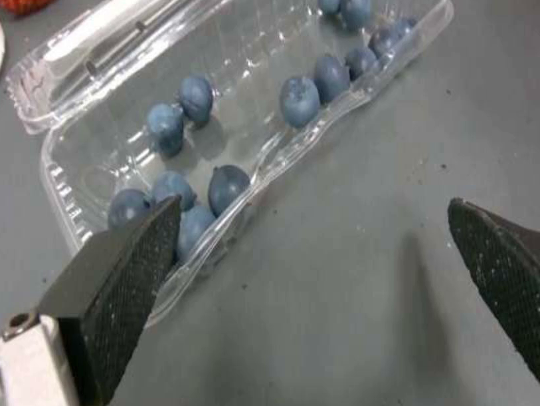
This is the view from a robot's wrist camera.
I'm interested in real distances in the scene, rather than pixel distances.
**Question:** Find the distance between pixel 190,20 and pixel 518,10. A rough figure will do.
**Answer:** 21 cm

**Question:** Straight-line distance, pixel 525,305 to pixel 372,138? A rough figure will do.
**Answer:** 9 cm

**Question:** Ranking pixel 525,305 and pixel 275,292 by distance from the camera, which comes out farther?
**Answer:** Pixel 275,292

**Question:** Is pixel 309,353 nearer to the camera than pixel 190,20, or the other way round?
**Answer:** Pixel 309,353

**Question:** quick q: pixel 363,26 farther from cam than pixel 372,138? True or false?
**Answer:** True

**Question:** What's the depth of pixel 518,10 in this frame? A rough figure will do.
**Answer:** 19 cm

